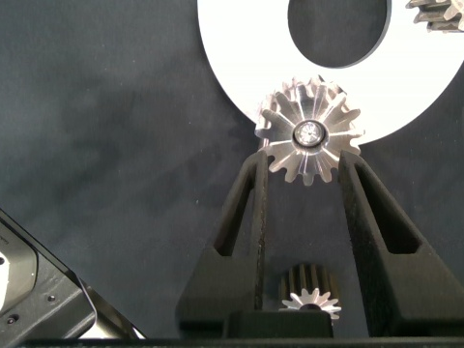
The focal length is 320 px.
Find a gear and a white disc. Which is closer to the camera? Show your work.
Gear: pixel (305, 130), depth ≈ 13.2 cm
White disc: pixel (394, 82), depth ≈ 16.7 cm
Comparison: 13.2 < 16.7
Closer to the camera: gear
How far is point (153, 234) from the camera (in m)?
0.216
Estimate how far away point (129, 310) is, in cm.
24.5
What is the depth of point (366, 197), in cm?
10.2
